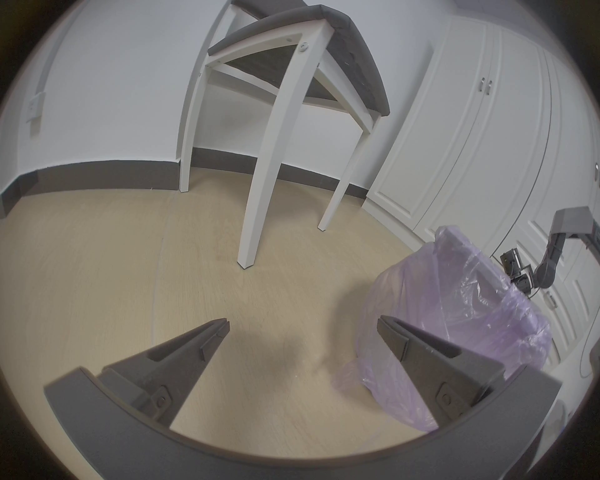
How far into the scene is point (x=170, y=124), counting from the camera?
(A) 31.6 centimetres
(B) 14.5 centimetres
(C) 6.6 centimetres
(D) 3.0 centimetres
A
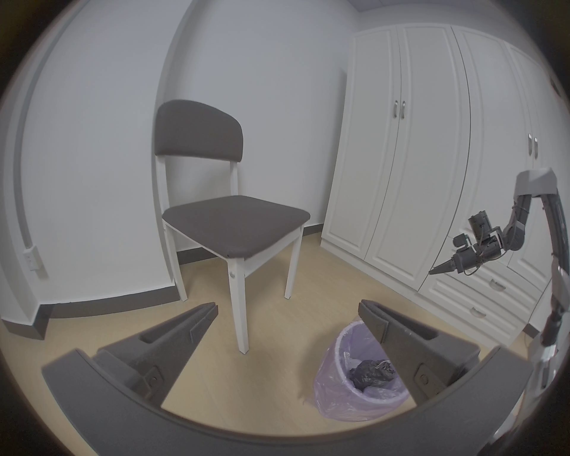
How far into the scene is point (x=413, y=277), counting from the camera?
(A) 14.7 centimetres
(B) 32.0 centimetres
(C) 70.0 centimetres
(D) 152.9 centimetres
C
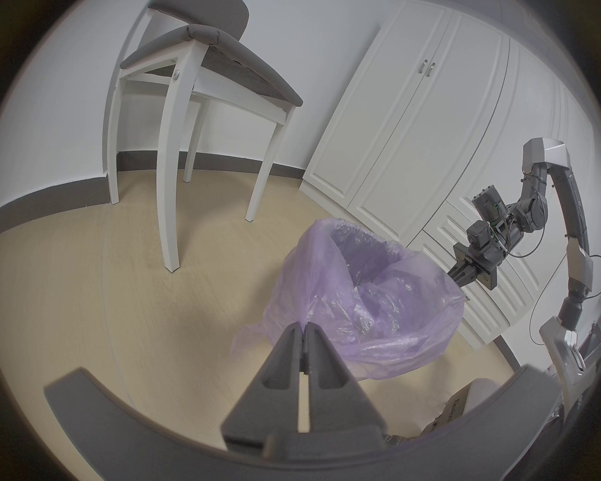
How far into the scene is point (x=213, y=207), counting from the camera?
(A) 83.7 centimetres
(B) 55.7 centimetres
B
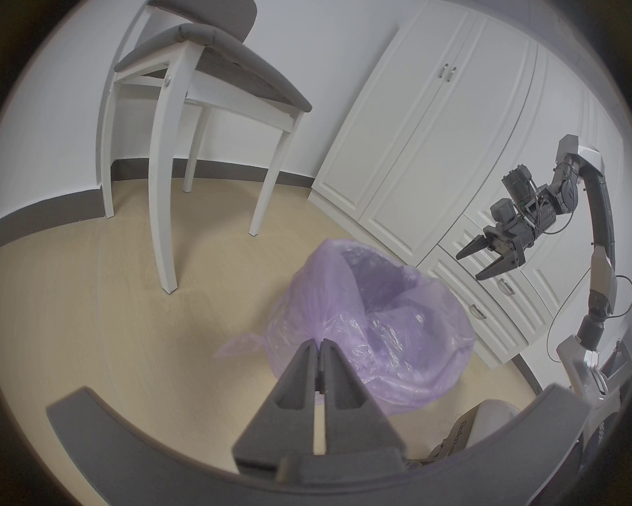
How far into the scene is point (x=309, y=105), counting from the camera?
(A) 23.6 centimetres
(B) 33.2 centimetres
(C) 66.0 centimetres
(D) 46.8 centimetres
B
